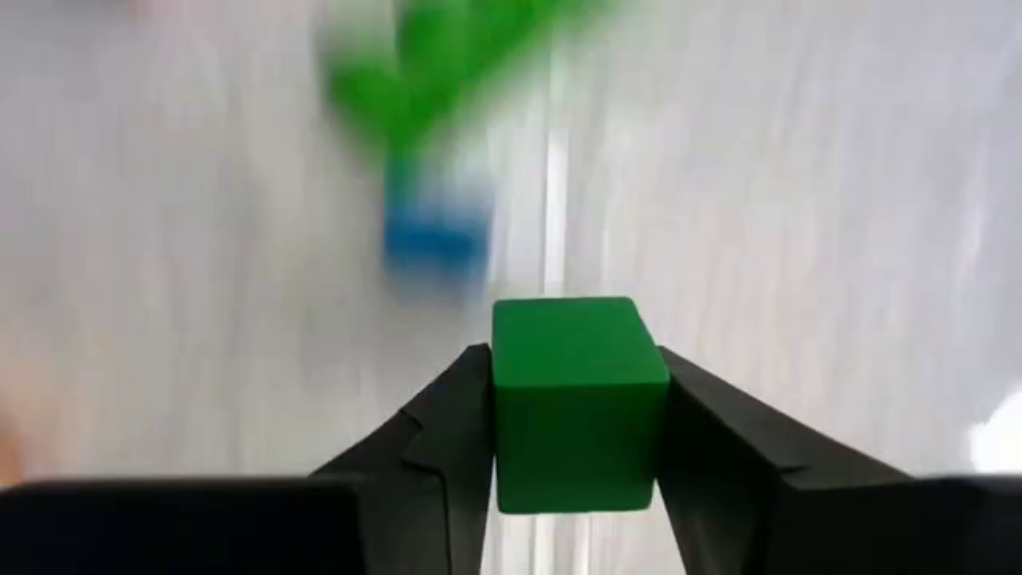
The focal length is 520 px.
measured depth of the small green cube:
0.09 metres
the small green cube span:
0.04 metres
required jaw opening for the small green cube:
0.03 metres
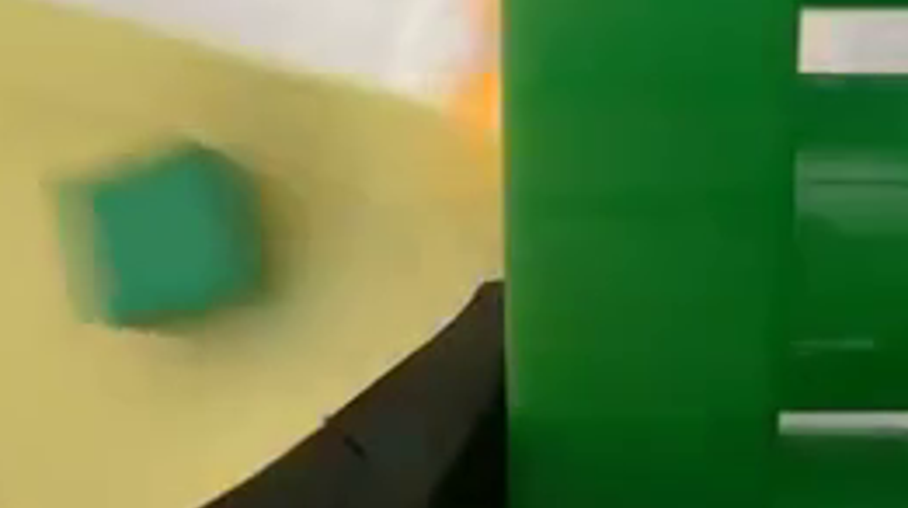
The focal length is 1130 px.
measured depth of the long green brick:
0.07 metres
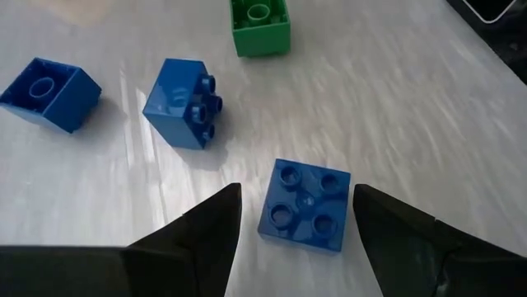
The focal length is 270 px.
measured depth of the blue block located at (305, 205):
0.11 metres
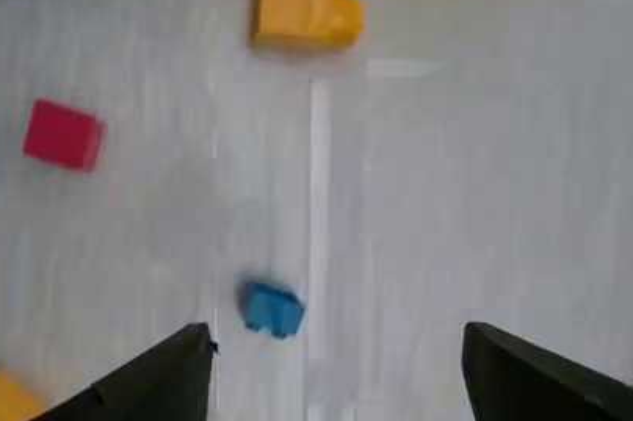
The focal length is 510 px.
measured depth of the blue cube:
0.29 metres
